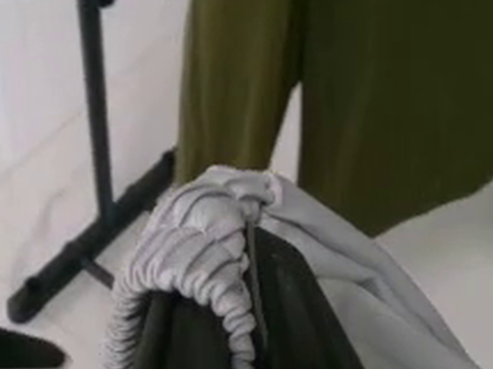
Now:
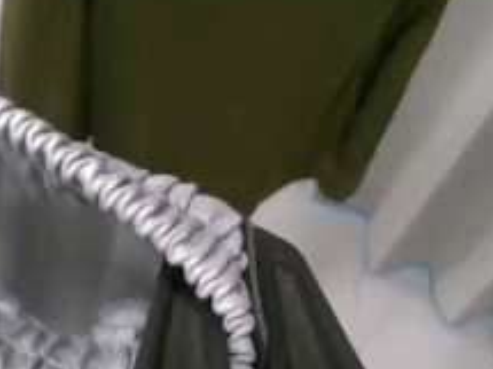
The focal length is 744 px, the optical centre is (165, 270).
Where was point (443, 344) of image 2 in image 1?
out of view
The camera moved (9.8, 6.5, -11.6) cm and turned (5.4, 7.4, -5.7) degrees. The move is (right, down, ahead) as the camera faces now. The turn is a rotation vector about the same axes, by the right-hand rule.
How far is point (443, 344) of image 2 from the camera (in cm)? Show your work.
Same point in image 1: out of view, so can't triangulate
Depth ≈ 134.7 cm
